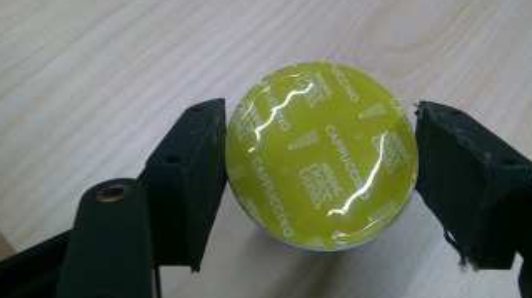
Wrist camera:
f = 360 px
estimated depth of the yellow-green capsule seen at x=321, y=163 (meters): 0.084
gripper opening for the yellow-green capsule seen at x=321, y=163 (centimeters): 4.6
